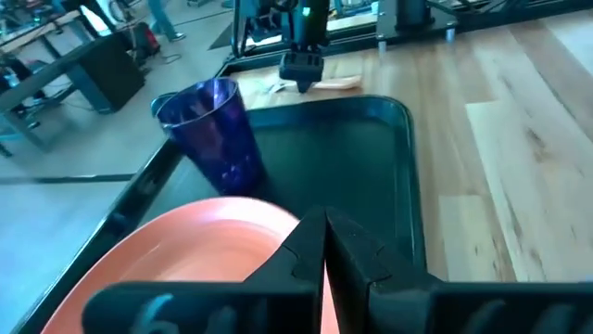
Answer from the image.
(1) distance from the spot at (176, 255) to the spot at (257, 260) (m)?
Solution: approx. 0.087m
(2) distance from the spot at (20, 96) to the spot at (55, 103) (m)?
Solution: approx. 0.581m
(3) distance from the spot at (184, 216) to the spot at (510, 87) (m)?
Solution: approx. 0.406m
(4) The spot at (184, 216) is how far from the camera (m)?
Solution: approx. 0.309m
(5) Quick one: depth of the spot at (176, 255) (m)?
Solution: approx. 0.295m
